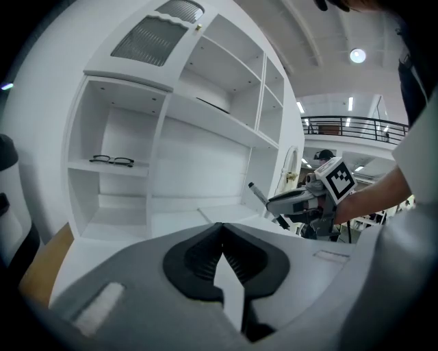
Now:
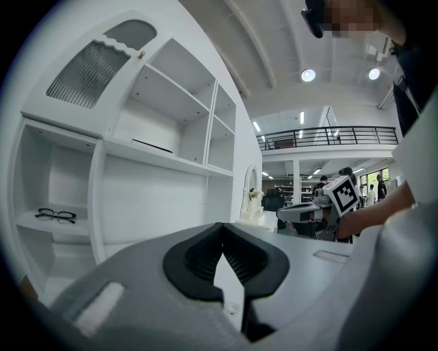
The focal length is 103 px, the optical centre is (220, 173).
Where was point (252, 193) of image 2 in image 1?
[291, 175]
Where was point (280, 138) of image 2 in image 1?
[325, 122]
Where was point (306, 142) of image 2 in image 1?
[352, 132]
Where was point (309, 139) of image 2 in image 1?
[356, 129]
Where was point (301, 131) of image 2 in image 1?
[348, 119]
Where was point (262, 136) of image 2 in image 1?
[306, 119]
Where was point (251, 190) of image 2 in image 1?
[289, 172]
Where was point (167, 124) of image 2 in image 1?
[217, 93]
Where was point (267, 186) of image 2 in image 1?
[304, 174]
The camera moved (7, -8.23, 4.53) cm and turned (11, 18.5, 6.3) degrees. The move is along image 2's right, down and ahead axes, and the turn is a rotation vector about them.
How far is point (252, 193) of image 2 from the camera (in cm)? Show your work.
Same point in image 1: (291, 175)
Lens distortion: too large to triangulate
Depth by eye ≈ 151.0 cm
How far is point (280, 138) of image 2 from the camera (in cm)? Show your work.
Same point in image 1: (325, 122)
Lens distortion: too large to triangulate
Depth by eye ≈ 408.1 cm
